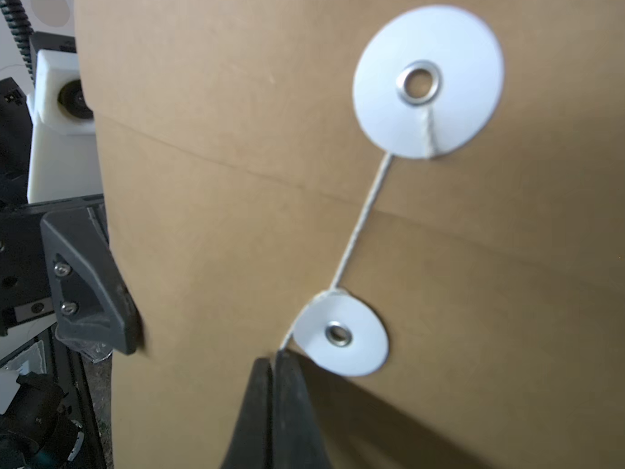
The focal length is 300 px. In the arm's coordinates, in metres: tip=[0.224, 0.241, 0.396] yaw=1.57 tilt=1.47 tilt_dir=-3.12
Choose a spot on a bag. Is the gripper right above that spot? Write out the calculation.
Bag: at (218, 163)
Spot straight below the gripper: (277, 371)
Error right in the image ≈ -0.001 m
Error up in the image ≈ 0.017 m
Image right, in the arm's axes = (cos(yaw), sin(yaw)) = (cos(1.57), sin(1.57)) = (0.001, 1.000)
Image up, in the arm's axes = (-sin(yaw), cos(yaw)) = (-1.000, 0.001)
Move = error right × image right + error up × image up = -0.001 × (0.001, 1.000) + 0.017 × (-1.000, 0.001) = (-0.017, -0.001) m
Target = tip + move = (0.224, 0.241) + (-0.017, -0.001) = (0.207, 0.240) m
Length of the move = √((-0.017)² + (-0.001)²) = 0.017 m
Lined up (within 0.02 m)? 0.017 < 0.02, so yes
